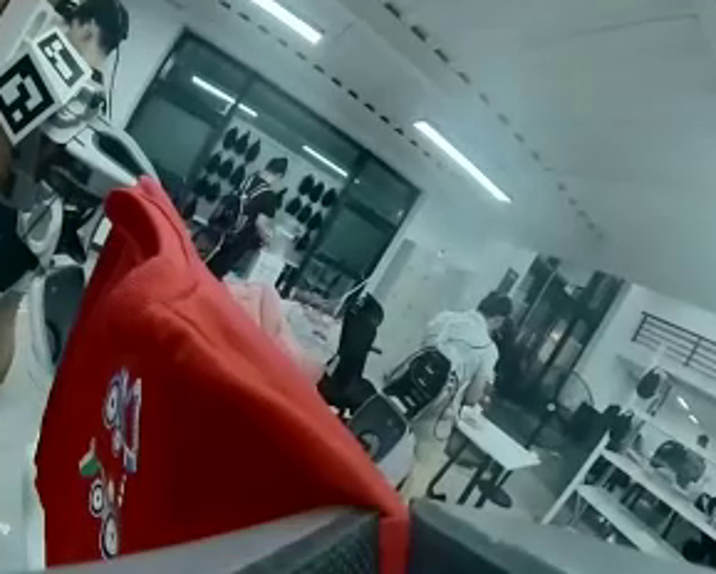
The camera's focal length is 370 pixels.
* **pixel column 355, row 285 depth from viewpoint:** 530 centimeters
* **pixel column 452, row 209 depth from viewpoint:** 517 centimeters
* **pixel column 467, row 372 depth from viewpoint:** 184 centimeters
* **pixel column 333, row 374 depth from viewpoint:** 259 centimeters
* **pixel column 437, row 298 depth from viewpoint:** 495 centimeters
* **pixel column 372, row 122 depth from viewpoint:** 438 centimeters
